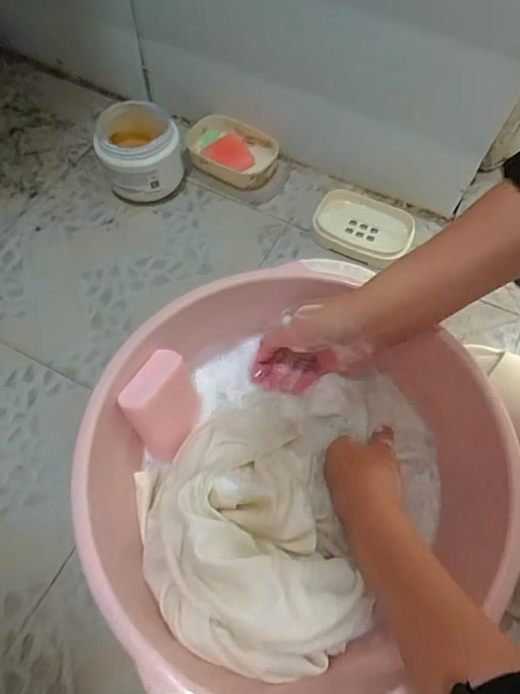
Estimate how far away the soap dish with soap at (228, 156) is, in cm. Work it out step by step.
Endpoints: (188, 130), (273, 174)
True size ≈ 13.0 cm
Apparent size = √((273 - 188)² + (174 - 130)²) = 96 px
Focal length ≈ 460 px
Depth = focal length × true size / apparent size = 460 × 13.0 / 96 = 62.3 cm
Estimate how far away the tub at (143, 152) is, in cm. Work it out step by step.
Endpoints: (139, 101), (139, 203)
True size ≈ 12.7 cm
Apparent size = 203 - 101 = 102 px
Depth = focal length × true size / apparent size = 460 × 12.7 / 102 = 57.3 cm
